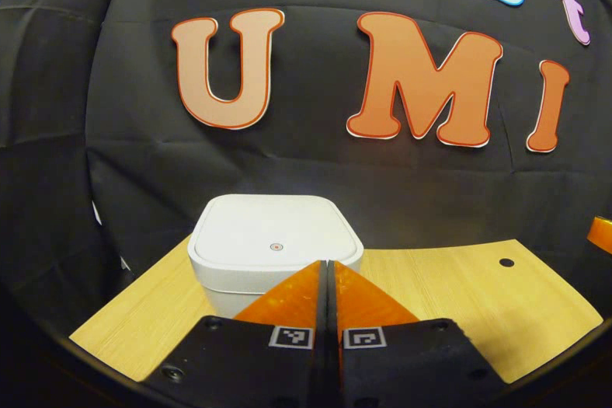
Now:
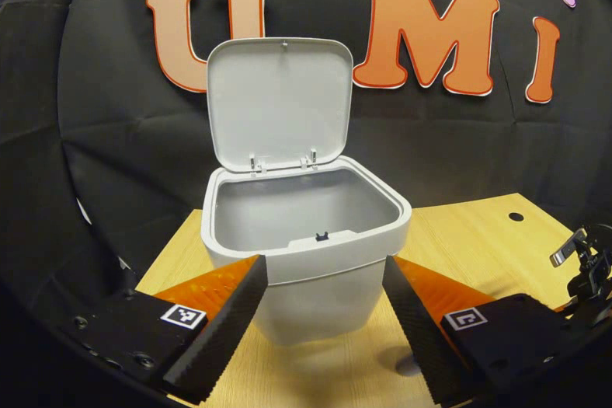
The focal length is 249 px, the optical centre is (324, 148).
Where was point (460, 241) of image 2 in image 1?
[441, 285]
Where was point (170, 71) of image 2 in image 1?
[189, 103]
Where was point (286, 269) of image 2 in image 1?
[243, 285]
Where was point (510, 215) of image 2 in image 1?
[501, 261]
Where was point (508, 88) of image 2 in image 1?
[507, 138]
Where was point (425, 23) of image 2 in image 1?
[422, 75]
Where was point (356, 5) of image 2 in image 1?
[356, 56]
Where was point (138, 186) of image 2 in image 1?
[150, 200]
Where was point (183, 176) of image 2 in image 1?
[193, 197]
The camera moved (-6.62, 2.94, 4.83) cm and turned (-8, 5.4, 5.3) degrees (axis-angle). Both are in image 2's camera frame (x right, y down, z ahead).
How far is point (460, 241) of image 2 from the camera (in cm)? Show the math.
Match in image 1: (441, 285)
Lens distortion: too large to triangulate
Depth by eye: about 54.4 cm
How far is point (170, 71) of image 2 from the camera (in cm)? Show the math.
Match in image 1: (189, 103)
Lens distortion: too large to triangulate
Depth by eye: about 46.9 cm
